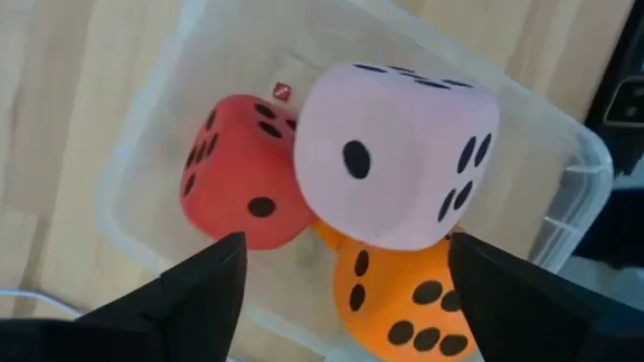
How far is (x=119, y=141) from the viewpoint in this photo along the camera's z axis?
32.0cm

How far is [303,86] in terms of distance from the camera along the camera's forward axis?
0.33 metres

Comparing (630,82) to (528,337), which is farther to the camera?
(630,82)

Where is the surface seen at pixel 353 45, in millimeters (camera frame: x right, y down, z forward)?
(28, -123, 329)

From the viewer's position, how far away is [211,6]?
0.31 m

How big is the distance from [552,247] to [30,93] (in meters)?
0.53

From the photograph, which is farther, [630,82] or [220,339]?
[630,82]

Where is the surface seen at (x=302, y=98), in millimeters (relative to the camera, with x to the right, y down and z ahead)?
(-18, -75, 332)

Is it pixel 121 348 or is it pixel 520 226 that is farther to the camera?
pixel 520 226

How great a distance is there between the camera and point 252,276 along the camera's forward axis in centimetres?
35.7

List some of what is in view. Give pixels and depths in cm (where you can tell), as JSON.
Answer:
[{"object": "orange die", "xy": [408, 306]}, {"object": "pale pink die", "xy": [397, 149]}, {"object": "red die", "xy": [235, 171]}, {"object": "tub", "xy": [152, 127], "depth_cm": 32.2}]

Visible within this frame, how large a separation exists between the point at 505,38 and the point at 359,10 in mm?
141

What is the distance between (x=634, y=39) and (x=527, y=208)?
0.595ft

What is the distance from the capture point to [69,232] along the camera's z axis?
32.9 centimetres

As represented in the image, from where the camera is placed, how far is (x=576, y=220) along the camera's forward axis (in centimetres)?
38.2

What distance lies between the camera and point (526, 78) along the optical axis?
0.35 metres

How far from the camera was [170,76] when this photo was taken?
31.7 cm

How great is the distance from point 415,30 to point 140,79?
251 millimetres
